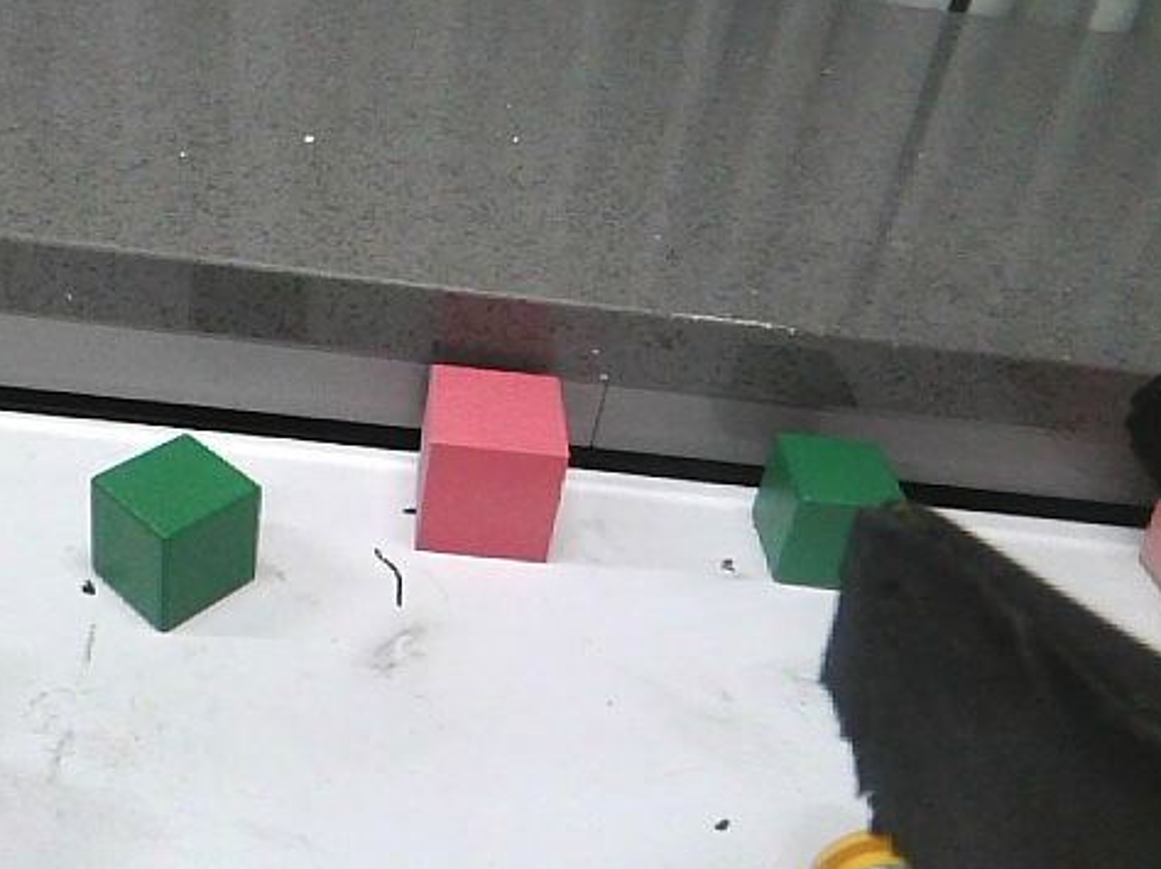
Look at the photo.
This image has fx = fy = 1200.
**Question:** Should a planner that only sees the right half of the picture be able to grasp the green cube at (175, 515)?
**Answer:** no

**Question:** When adding a border on one side to centre the green cube at (175, 515), which side gets the border, left or right?
**Answer:** left

